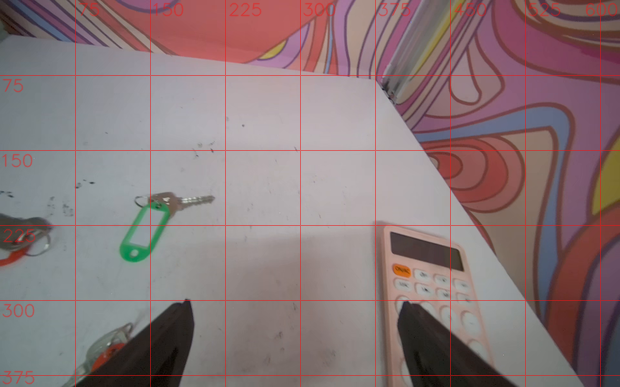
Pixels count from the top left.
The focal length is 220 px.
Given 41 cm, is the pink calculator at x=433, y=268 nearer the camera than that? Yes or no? Yes
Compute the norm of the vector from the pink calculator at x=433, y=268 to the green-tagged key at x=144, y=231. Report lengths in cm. Around 25.3 cm
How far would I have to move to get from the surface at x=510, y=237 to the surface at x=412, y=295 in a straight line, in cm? Around 19.4 cm
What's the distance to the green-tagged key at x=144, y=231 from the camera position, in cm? Around 17.6 cm
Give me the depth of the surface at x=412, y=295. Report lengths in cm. Around 18.3 cm
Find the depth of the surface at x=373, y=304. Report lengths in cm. Around 18.4 cm
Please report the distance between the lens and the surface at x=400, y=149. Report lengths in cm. Around 31.6 cm
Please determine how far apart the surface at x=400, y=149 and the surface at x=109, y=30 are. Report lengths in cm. Around 44.5 cm
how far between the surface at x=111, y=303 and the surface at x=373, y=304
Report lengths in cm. Around 19.4 cm
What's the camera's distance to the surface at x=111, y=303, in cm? Around 14.6 cm
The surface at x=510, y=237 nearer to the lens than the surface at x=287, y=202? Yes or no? No
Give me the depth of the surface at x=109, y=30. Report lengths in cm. Around 30.7 cm
